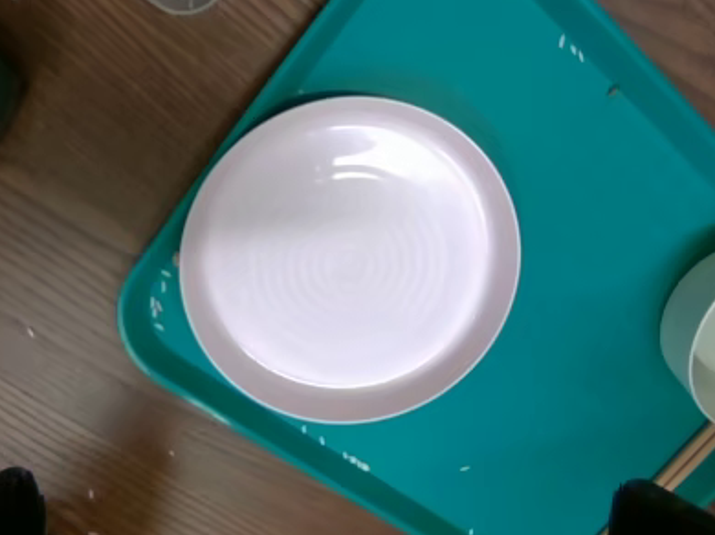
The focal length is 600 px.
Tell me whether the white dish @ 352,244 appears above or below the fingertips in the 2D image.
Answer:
In the 2D image, the white dish @ 352,244 is above the fingertips.
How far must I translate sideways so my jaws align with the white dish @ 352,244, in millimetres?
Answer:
Best guess: 13 millimetres right.
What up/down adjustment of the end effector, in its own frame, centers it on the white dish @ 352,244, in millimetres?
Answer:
Move 52 millimetres down.
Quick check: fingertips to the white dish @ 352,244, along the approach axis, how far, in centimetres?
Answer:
24.3 centimetres forward.
